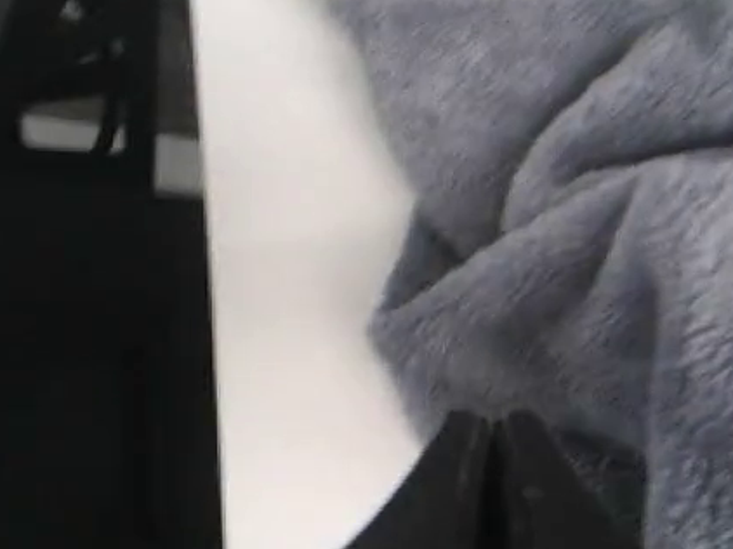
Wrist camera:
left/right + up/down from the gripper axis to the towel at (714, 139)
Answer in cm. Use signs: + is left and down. -5.7, -3.2
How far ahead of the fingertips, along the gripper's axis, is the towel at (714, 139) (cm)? 10.8
